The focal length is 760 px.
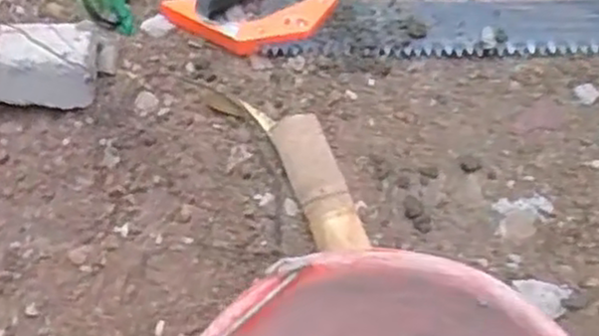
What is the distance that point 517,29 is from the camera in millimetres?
728

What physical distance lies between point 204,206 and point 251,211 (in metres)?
0.041

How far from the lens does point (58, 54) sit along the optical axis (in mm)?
662

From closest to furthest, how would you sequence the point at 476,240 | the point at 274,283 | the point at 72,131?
the point at 274,283, the point at 476,240, the point at 72,131

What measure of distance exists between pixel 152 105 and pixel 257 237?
0.167 m

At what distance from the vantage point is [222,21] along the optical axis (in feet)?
2.379

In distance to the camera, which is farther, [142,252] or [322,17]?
[322,17]

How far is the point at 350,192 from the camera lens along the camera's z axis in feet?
2.120

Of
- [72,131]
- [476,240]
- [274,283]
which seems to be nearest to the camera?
[274,283]

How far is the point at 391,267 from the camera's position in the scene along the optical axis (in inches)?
17.36

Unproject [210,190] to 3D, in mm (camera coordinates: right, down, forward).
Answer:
(-77, 19, 646)

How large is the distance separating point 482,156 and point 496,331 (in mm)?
244

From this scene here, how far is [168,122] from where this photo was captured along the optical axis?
2.236ft

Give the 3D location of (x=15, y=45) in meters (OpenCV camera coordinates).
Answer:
(-0.250, -0.108, 0.659)

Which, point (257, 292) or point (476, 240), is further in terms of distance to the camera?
point (476, 240)

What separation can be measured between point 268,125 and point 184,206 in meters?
0.105

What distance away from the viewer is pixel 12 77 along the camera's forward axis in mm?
667

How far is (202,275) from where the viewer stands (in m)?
0.616

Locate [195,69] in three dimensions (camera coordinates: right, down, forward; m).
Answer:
(-0.099, -0.094, 0.718)

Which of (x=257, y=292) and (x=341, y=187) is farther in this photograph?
(x=341, y=187)

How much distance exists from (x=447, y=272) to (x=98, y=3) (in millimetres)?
456

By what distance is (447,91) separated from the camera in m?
0.698

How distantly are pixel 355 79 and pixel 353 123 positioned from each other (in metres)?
0.049
